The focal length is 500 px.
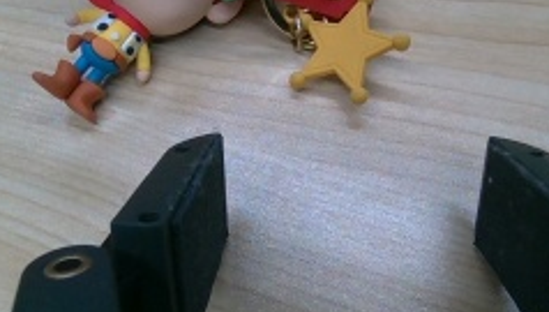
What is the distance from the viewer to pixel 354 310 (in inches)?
3.91

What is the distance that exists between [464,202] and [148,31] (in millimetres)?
86

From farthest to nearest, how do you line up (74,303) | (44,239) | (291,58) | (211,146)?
(291,58)
(44,239)
(211,146)
(74,303)

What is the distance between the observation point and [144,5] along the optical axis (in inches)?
4.85

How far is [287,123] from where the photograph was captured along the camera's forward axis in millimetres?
122

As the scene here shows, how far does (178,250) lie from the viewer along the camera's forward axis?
0.221ft

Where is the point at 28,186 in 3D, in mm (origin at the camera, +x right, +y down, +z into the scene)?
(-55, 7, 118)

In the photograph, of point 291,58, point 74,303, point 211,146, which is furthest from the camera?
point 291,58

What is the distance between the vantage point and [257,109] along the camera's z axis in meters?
0.12

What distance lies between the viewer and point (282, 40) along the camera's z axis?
135mm

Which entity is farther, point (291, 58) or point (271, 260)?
point (291, 58)

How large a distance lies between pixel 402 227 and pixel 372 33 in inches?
1.86

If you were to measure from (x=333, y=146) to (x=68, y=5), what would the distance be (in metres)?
0.09

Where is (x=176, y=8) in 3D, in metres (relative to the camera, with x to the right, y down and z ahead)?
(-0.024, -0.036, 0.125)

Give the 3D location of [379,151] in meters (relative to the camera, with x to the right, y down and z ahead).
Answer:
(0.025, -0.001, 0.117)

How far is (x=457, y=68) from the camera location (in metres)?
0.13

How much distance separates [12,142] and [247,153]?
0.06 metres

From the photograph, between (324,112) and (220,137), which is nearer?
(220,137)

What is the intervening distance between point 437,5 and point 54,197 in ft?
0.36

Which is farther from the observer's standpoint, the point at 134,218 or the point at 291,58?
the point at 291,58

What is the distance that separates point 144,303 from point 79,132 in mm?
68

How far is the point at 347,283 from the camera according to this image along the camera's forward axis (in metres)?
0.10

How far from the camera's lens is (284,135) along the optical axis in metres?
0.12
